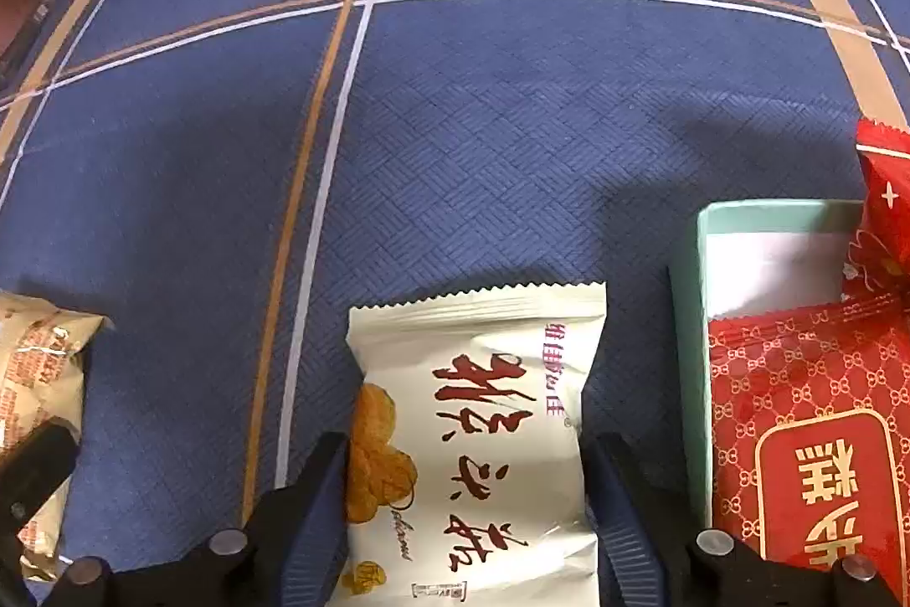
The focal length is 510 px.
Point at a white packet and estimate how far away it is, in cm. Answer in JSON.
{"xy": [473, 542], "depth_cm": 10.0}
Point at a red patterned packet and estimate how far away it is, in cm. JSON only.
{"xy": [822, 436], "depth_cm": 8.9}
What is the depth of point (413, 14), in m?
0.173
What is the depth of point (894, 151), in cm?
8.1
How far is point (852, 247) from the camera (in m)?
0.108
